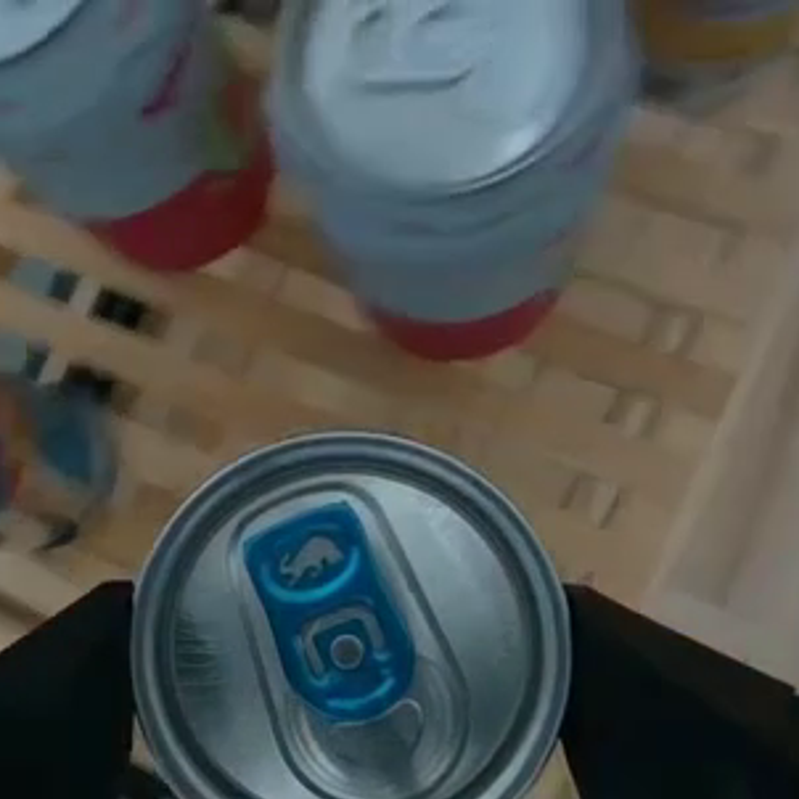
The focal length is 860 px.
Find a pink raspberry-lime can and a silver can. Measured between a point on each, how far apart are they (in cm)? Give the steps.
Pink raspberry-lime can: at (96, 88), depth: about 17.0 cm
Silver can: at (448, 101), depth: about 14.4 cm
Gap in the image plane: about 6.7 cm
Depth gap = 17.0 - 14.4 = 2.6 cm
Straight-line distance = sqrt(gap in the image plane^2 + depth gap^2) = sqrt(6.7^2 + 2.6^2) = 7.2 cm
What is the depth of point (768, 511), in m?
0.391
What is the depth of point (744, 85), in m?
0.236
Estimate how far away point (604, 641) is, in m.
0.090
